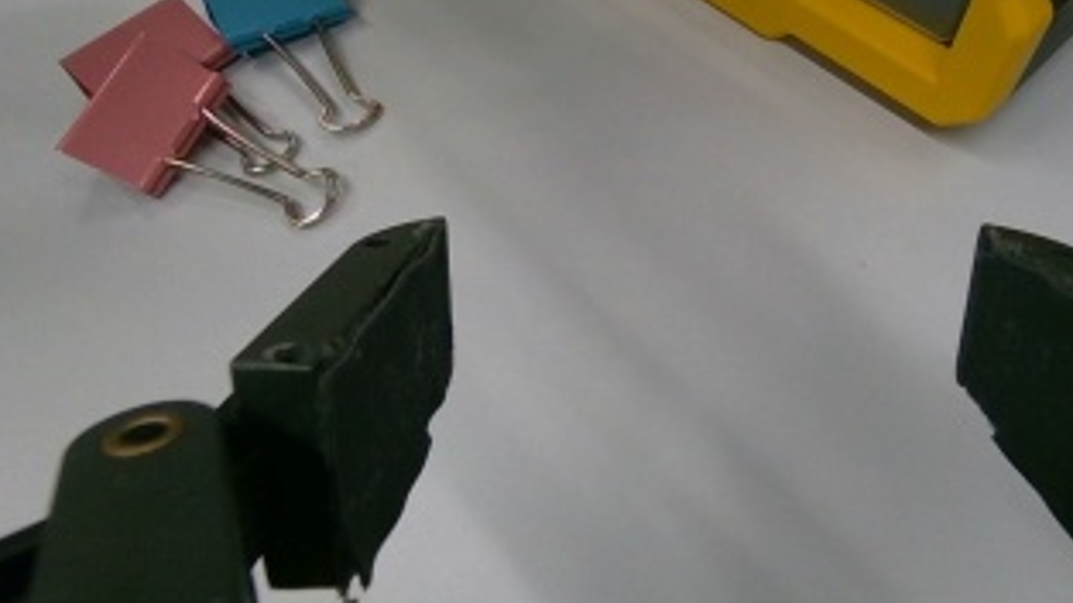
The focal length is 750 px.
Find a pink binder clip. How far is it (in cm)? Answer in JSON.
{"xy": [145, 114], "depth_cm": 21.9}
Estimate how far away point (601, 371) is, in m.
0.19
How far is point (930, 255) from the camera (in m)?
0.21
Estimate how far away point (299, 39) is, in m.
0.27
